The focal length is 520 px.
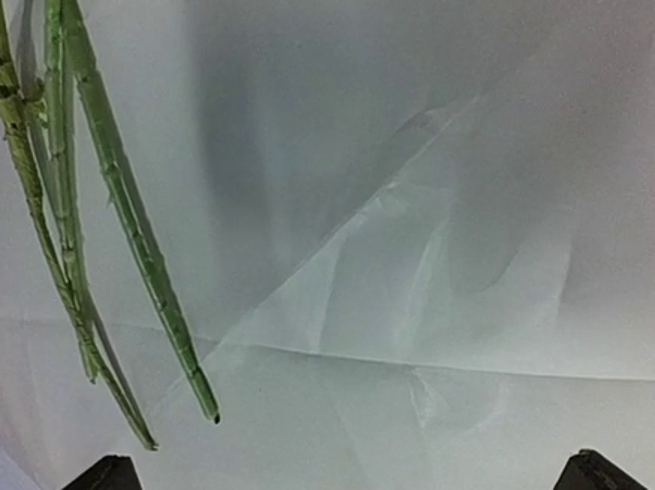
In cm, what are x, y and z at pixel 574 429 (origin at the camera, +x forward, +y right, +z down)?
(13.8, 7.5, 5.7)

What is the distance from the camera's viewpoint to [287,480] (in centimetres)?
18.7

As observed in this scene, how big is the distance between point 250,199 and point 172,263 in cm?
3.8

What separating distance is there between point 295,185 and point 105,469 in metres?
0.083

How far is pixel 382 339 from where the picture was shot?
5.72 inches

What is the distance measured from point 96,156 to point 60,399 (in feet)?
0.442

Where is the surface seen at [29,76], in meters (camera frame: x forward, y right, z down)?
(0.143, -0.098, -0.054)

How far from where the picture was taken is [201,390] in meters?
0.179

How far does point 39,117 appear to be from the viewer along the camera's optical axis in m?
0.144

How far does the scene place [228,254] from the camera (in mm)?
149

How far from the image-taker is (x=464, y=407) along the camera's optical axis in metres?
0.147

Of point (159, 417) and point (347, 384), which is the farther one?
point (159, 417)

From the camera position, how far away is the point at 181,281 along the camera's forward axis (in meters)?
0.159

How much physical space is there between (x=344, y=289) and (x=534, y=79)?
0.074 m

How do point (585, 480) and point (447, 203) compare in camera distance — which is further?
point (447, 203)

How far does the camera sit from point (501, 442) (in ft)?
0.486

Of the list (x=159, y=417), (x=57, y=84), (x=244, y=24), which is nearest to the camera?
(x=244, y=24)

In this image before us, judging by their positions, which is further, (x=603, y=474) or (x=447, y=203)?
(x=447, y=203)

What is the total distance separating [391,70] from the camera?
11.4cm

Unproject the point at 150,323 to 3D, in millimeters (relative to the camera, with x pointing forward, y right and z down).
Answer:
(173, -62, 28)

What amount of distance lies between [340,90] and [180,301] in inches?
3.44

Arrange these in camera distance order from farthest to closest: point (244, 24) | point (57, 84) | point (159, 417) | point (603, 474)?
1. point (159, 417)
2. point (57, 84)
3. point (244, 24)
4. point (603, 474)

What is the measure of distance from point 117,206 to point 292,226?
61mm
